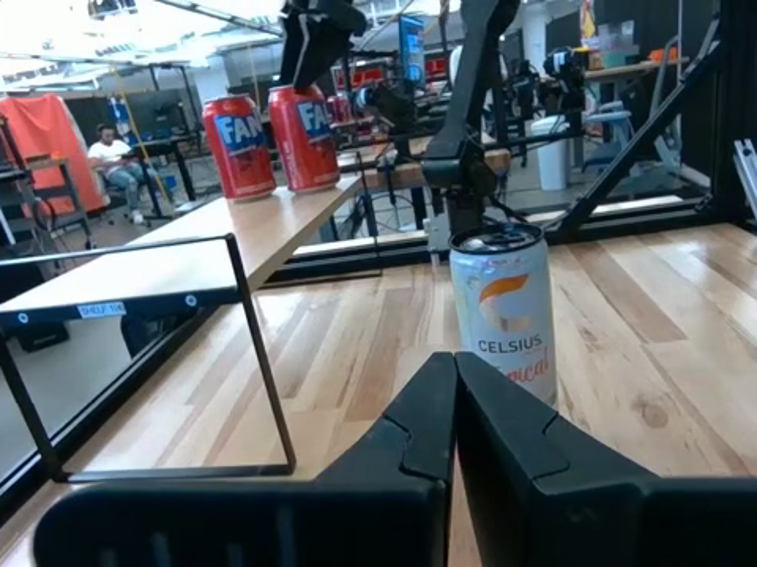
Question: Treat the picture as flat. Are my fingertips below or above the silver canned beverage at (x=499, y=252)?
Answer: Below.

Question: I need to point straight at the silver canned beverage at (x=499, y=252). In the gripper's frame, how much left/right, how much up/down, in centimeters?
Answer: Right 3.8 centimetres; down 2.2 centimetres.

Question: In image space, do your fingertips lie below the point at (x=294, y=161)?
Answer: Yes.

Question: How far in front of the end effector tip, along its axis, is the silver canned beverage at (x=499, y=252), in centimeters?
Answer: About 17.2 centimetres.

